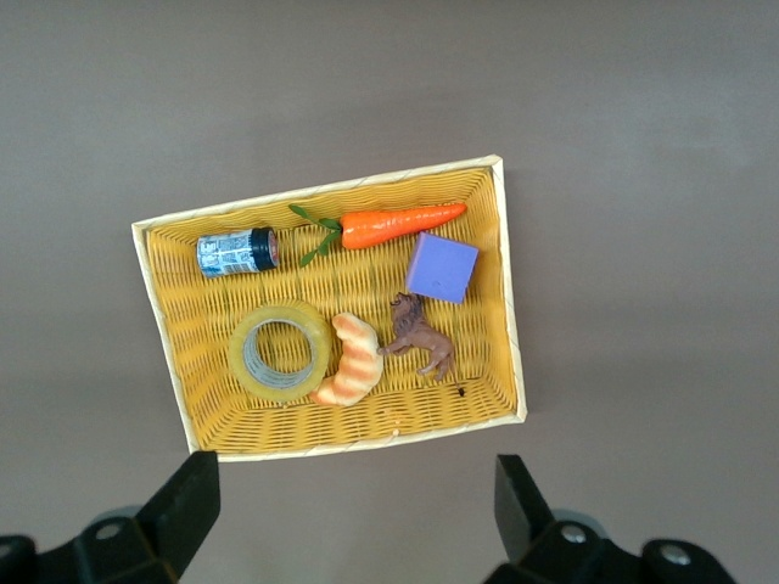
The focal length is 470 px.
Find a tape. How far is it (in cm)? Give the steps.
Pixel: (269, 383)
Endpoints: (230, 366), (331, 338)
Apparent size = √((331 - 230)² + (366 - 338)²) = 105 px
Physical size ≈ 11.7 cm
Distance from the camera = focal length · physical size / apparent size = 470 · 11.7 / 105 = 52.4 cm
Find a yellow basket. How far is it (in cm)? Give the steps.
Pixel: (199, 309)
Endpoints: (165, 349), (510, 287)
Apparent size = √((510 - 165)² + (349 - 287)²) = 351 px
Physical size ≈ 38.2 cm
Distance from the camera = focal length · physical size / apparent size = 470 · 38.2 / 351 = 51.2 cm
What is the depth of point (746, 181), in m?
0.537
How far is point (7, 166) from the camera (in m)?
0.542
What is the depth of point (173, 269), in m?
0.526
